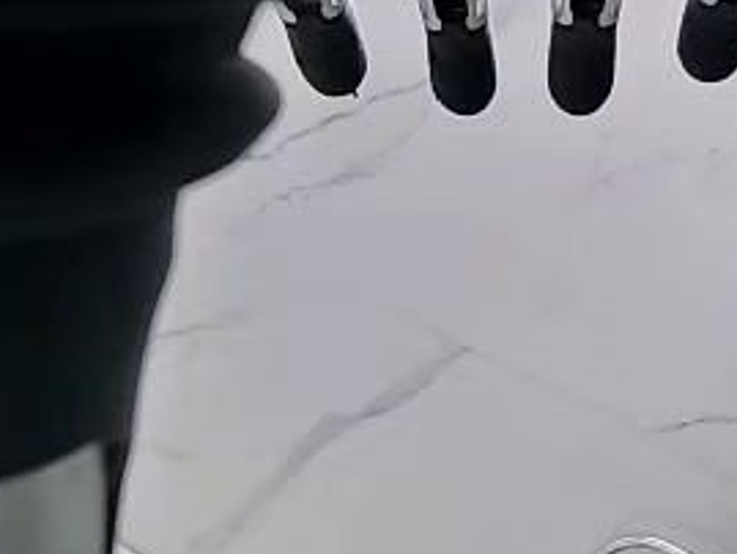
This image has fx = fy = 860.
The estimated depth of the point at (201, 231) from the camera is 1.783 m.
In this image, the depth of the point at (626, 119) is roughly 1.383 m.
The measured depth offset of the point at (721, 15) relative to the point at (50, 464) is 0.086 m.
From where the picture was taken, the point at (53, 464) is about 0.067 m away.
